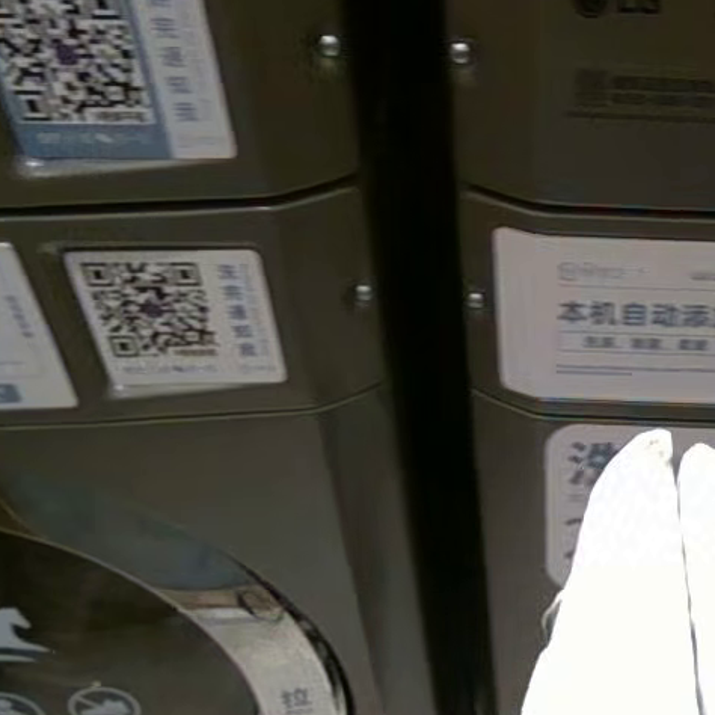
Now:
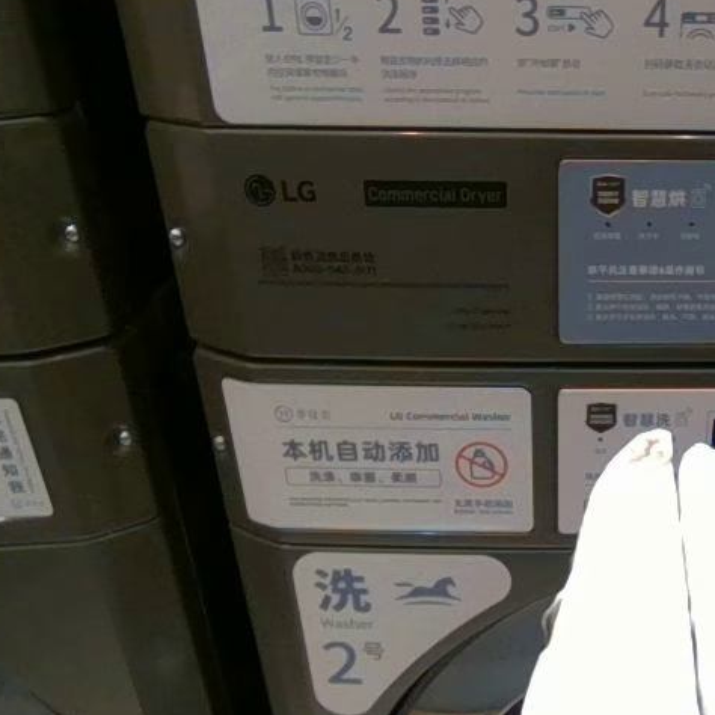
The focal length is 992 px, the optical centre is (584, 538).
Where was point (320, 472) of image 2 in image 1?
[598, 338]
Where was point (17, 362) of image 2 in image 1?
[259, 207]
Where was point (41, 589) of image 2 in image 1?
[264, 459]
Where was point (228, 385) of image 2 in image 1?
[503, 236]
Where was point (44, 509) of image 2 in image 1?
[276, 374]
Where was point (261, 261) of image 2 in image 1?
[576, 89]
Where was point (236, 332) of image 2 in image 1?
[524, 174]
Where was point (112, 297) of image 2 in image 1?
[366, 127]
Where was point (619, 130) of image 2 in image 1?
out of view
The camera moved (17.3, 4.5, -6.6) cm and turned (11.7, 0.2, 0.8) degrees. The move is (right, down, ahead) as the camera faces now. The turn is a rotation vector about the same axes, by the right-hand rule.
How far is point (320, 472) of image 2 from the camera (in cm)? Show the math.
Same point in image 1: (598, 338)
Lens distortion: small
Without the rotation = (598, 338) rotated by (-11.7, -0.2, -0.8) degrees = (593, 543)
Parallax in x = 593 - 320 = 273 px
Pixels from centre = 593 - 584 = 9 px
Depth = (focal length * move right - pixels from centre * move ahead) / parallax = (992 * 17.3 - 9 * (-6.6)) / 273 = (17161.6 - (-59.4)) / 273 = 17221 / 273 = 63.1 cm
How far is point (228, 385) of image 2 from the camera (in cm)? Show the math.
Same point in image 1: (503, 236)
Lens distortion: small
Without the rotation = (503, 236) rotated by (-11.7, -0.2, -0.8) degrees = (500, 448)
Parallax in x = 500 - 228 = 272 px
Pixels from centre = 500 - 584 = -84 px
Depth = (focal length * move right - pixels from centre * move ahead) / parallax = (992 * 17.3 - (-84) * (-6.6)) / 272 = (17161.6 - 554.4) / 272 = 16607.2 / 272 = 61.1 cm
